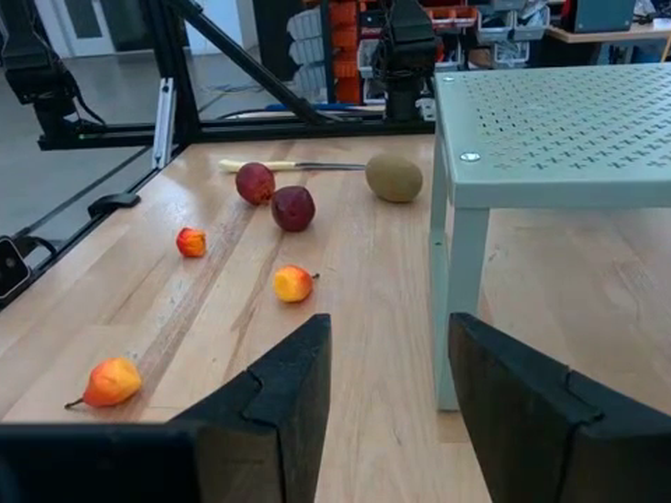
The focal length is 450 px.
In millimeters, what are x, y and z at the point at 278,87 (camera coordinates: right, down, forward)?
(-87, -255, 711)

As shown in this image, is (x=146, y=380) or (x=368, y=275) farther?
(x=368, y=275)

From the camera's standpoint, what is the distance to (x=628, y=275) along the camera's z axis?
373 millimetres

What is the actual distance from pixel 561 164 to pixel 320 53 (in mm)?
2724

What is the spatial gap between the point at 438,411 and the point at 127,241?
1.241 ft

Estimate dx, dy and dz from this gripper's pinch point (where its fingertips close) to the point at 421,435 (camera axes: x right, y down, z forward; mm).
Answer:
(37, 88, 154)

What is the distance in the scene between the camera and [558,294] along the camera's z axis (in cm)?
36.1

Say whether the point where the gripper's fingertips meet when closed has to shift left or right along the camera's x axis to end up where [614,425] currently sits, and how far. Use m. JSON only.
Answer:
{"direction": "right", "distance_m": 0.023}

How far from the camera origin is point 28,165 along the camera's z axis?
296.3 centimetres

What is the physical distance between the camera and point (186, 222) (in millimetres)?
522

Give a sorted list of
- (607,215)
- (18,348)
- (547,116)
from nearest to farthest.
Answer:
1. (547,116)
2. (18,348)
3. (607,215)

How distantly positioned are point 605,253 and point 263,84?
1.762ft

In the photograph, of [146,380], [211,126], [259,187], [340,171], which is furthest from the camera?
[211,126]

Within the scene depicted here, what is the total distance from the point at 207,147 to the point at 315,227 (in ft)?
1.157

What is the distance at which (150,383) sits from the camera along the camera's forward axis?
31.3 centimetres

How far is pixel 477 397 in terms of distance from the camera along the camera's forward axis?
88mm

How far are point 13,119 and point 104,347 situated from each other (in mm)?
4597

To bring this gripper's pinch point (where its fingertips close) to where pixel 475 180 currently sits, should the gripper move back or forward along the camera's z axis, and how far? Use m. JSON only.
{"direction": "forward", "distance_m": 0.082}

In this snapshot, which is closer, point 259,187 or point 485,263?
point 485,263

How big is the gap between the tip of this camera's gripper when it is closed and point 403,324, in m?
0.243

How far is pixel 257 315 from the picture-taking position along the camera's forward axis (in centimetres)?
36.8

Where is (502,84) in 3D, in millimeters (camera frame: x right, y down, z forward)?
(120, -120, 325)

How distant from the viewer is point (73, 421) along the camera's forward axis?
29.2cm

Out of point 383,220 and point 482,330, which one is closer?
point 482,330

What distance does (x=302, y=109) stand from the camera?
725 millimetres

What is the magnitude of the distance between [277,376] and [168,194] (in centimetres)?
57.0

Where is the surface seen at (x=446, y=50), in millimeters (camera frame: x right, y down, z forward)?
(542, -976, 2208)
